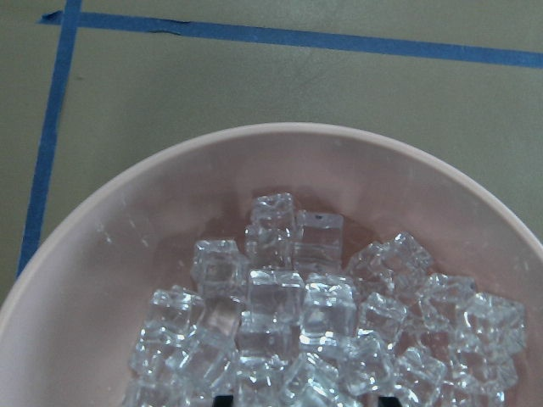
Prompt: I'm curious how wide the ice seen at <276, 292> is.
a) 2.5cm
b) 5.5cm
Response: a

